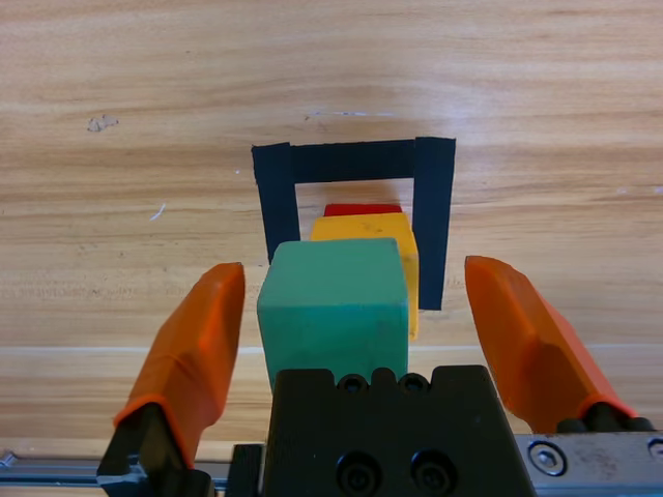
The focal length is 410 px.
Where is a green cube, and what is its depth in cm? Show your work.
Location: (333, 309)
Edges: (258, 320), (407, 300)
Size in the image = √((407 - 258)² + (320 - 300)²) = 150 px
Real size ≈ 4.1 cm
Distance = focal length · real size / size in the image = 410 · 4.1 / 150 = 11.2 cm
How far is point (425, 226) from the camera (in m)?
0.223
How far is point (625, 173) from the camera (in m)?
0.204
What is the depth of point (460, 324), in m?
0.251
